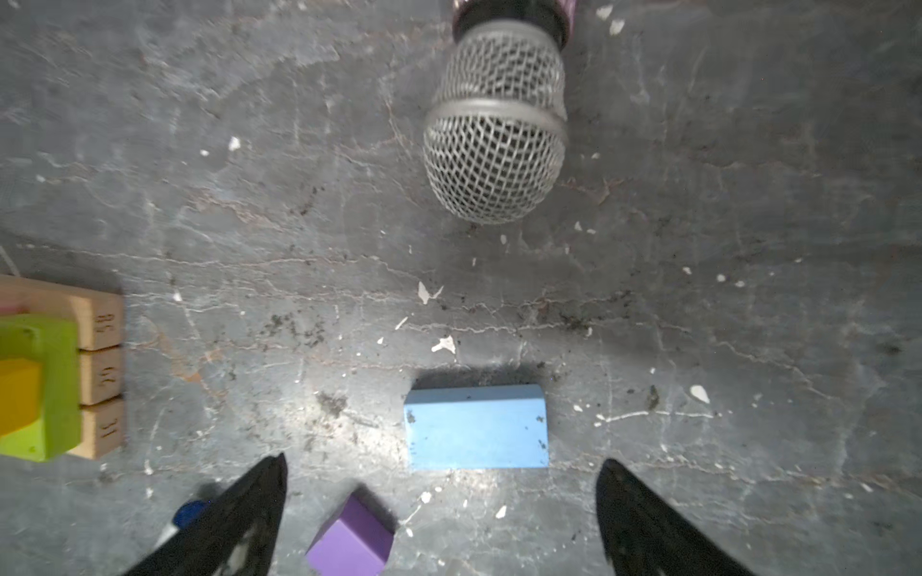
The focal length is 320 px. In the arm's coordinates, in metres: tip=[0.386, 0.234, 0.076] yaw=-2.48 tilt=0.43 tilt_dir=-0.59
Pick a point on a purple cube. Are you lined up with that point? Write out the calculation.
Purple cube: at (350, 548)
Spot straight below the gripper: (453, 409)
Offset right in the picture ~ -0.048 m
Offset up in the picture ~ -0.067 m
Picture right, in the arm's axes = (cos(yaw), sin(yaw)) = (cos(-2.48), sin(-2.48)) = (-0.789, -0.614)
Picture up, in the arm's axes = (-sin(yaw), cos(yaw)) = (0.614, -0.789)
Move = offset right * picture right + offset up * picture up = -0.048 * (-0.789, -0.614) + (-0.067) * (0.614, -0.789) = (-0.003, 0.082) m
Goal = tip + move = (0.386, 0.234) + (-0.003, 0.082) = (0.383, 0.316) m
Distance to move = sqrt((-0.003)**2 + 0.082**2) = 0.082 m
Lined up (within 0.02 m)? 0.082 >= 0.02, so no
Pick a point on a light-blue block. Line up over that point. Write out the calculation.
Light-blue block: at (481, 426)
Spot straight below the gripper: (453, 409)
Offset right in the picture ~ 0.012 m
Offset up in the picture ~ -0.007 m
Picture right, in the arm's axes = (cos(yaw), sin(yaw)) = (cos(-2.48), sin(-2.48)) = (-0.789, -0.614)
Picture up, in the arm's axes = (-sin(yaw), cos(yaw)) = (0.614, -0.789)
Move = offset right * picture right + offset up * picture up = 0.012 * (-0.789, -0.614) + (-0.007) * (0.614, -0.789) = (-0.014, -0.002) m
Goal = tip + move = (0.386, 0.234) + (-0.014, -0.002) = (0.372, 0.232) m
Distance to move = sqrt((-0.014)**2 + (-0.002)**2) = 0.014 m
Lined up before the move (within 0.02 m)? 0.014 < 0.02, so yes
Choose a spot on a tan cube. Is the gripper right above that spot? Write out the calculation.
Tan cube: at (103, 416)
Spot straight below the gripper: (453, 409)
Offset right in the picture ~ -0.181 m
Offset up in the picture ~ -0.015 m
Picture right, in the arm's axes = (cos(yaw), sin(yaw)) = (cos(-2.48), sin(-2.48)) = (-0.789, -0.614)
Picture up, in the arm's axes = (-sin(yaw), cos(yaw)) = (0.614, -0.789)
Move = offset right * picture right + offset up * picture up = -0.181 * (-0.789, -0.614) + (-0.015) * (0.614, -0.789) = (0.134, 0.123) m
Goal = tip + move = (0.386, 0.234) + (0.134, 0.123) = (0.520, 0.357) m
Distance to move = sqrt(0.134**2 + 0.123**2) = 0.182 m
Lined up (within 0.02 m)? 0.182 >= 0.02, so no
